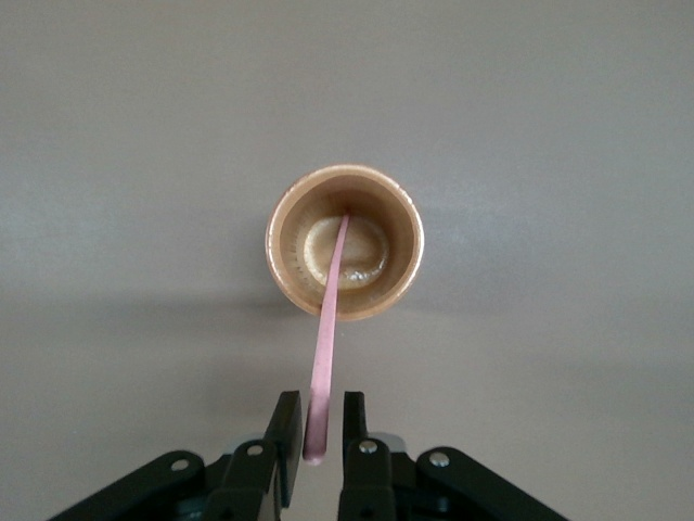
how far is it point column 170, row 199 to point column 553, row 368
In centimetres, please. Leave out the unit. 34.1
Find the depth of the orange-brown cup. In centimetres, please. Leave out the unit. 23.4
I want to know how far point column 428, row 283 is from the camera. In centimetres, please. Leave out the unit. 34.0
